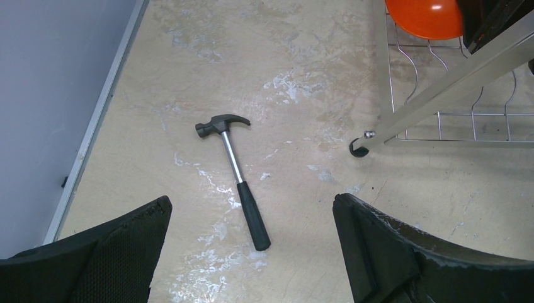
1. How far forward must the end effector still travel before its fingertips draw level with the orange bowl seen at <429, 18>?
9 in
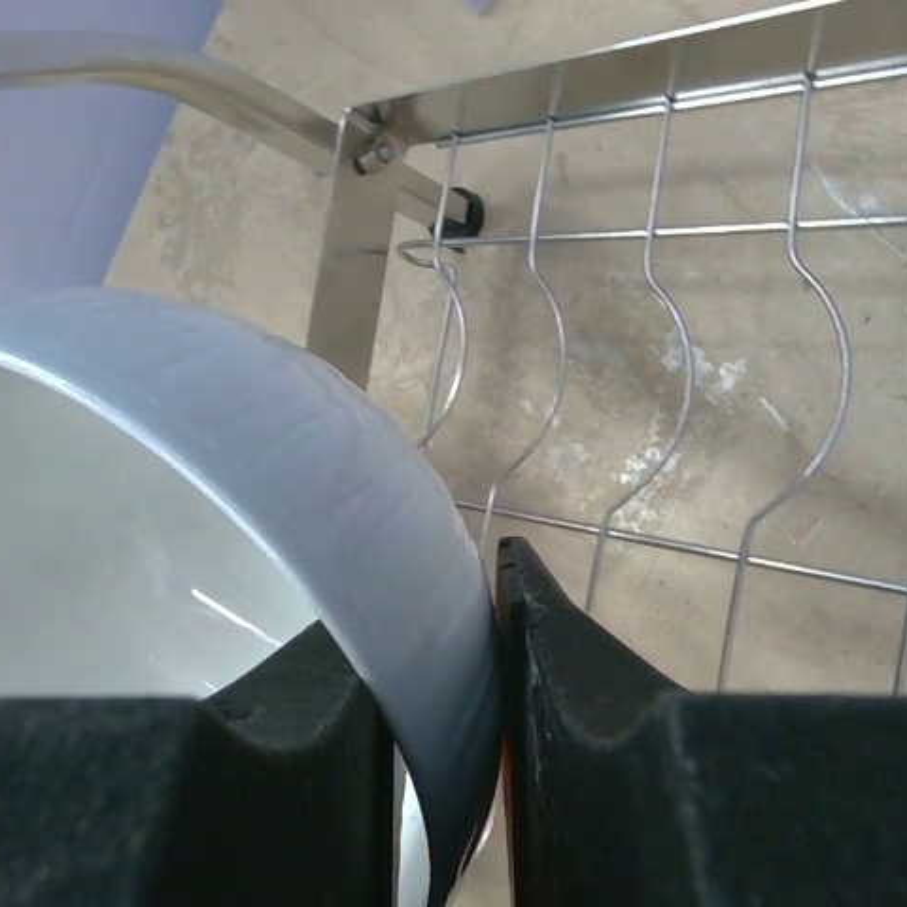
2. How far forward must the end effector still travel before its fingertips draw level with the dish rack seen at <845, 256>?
4 in
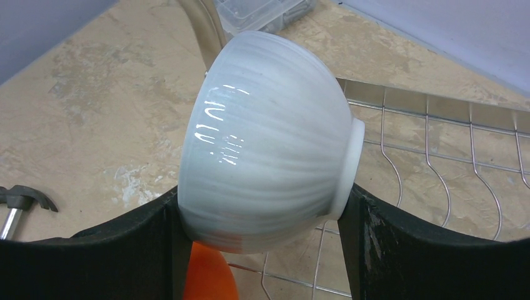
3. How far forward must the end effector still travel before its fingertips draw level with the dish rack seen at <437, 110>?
4 in
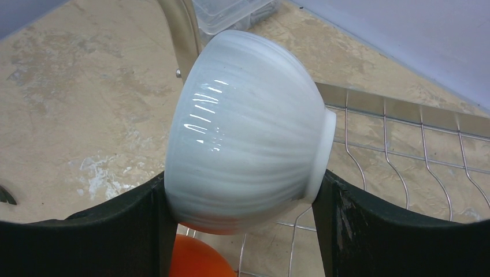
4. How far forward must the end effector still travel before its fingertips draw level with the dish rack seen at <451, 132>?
5 in
